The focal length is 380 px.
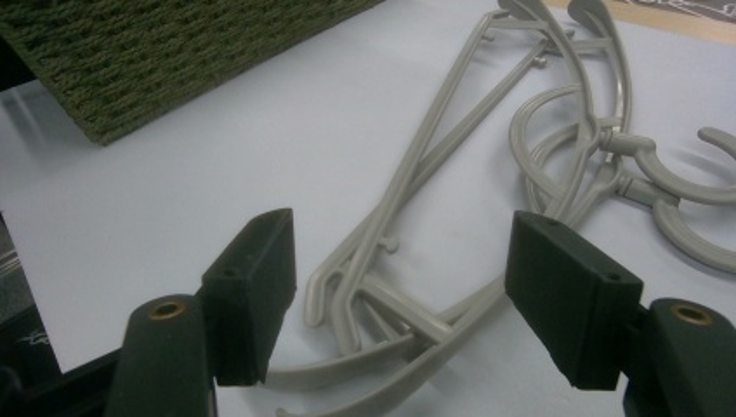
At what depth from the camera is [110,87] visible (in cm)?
29.0

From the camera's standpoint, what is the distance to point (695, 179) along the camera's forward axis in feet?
0.729

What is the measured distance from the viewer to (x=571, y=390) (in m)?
0.157

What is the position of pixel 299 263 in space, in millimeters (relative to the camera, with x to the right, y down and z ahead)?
(-39, 31, 215)

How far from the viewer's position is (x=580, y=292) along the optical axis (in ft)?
0.238

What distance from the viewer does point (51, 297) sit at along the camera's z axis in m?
0.217

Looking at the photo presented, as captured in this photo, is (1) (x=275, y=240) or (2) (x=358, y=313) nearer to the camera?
(1) (x=275, y=240)

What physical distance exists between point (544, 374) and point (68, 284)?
0.862 ft

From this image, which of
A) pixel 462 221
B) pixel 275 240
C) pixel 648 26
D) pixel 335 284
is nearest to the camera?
pixel 275 240

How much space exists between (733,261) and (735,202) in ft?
0.119

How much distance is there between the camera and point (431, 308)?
7.42 inches

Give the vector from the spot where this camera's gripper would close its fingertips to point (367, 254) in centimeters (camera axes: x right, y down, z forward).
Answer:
(-0.9, 1.8, 9.2)

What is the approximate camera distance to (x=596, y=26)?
1.081ft

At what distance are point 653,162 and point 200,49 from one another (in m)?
0.344

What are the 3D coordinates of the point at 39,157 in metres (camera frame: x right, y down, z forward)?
(-0.271, -0.042, 0.308)

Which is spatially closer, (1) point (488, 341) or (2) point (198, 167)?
(1) point (488, 341)

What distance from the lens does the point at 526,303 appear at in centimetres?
9.2

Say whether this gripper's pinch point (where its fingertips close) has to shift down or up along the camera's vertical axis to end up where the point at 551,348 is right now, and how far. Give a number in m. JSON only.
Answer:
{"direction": "down", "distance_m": 0.024}

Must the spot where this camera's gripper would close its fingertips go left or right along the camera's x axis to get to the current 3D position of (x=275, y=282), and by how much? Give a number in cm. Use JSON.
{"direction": "left", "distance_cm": 2.9}

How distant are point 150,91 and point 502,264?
0.304 metres

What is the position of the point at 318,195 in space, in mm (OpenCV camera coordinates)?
(-32, -8, 247)

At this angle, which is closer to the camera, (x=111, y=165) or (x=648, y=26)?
(x=111, y=165)

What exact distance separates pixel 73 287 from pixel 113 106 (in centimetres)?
15.2

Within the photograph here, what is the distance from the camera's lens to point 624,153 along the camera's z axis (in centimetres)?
22.2

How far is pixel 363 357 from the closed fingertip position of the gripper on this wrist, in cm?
8.0

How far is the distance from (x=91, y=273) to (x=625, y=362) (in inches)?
10.46

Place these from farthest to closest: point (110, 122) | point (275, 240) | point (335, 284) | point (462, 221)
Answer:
1. point (110, 122)
2. point (462, 221)
3. point (335, 284)
4. point (275, 240)
